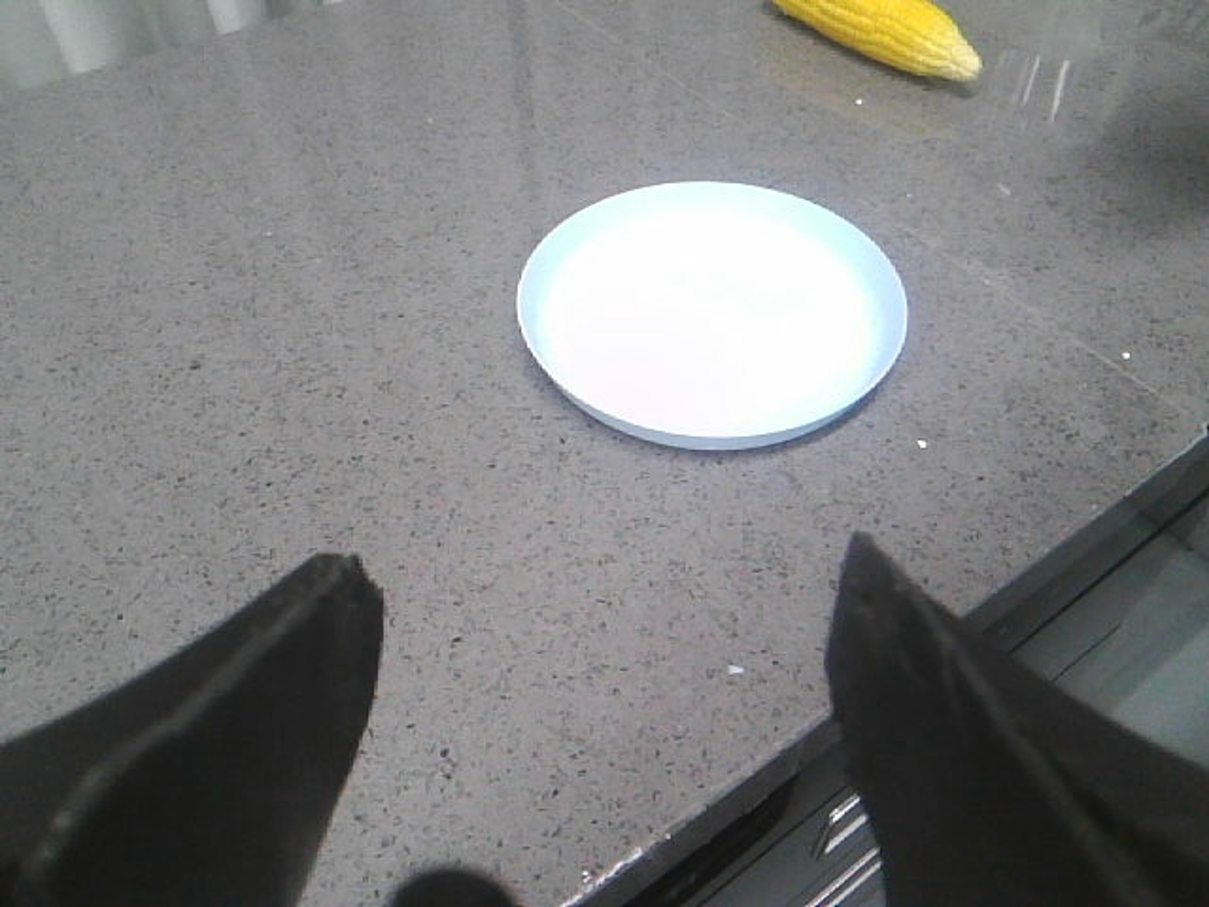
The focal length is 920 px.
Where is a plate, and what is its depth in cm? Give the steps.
Location: (711, 316)
Edges: (518, 315), (905, 315)
Span in pixels = 905 − 518 = 387 px
True span ≈ 17.9 cm
Distance from the camera = focal length × true span / span in pixels = 920 × 17.9 / 387 = 42.6 cm
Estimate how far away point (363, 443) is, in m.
0.405
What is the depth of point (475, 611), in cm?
34.5
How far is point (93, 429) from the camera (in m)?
0.416
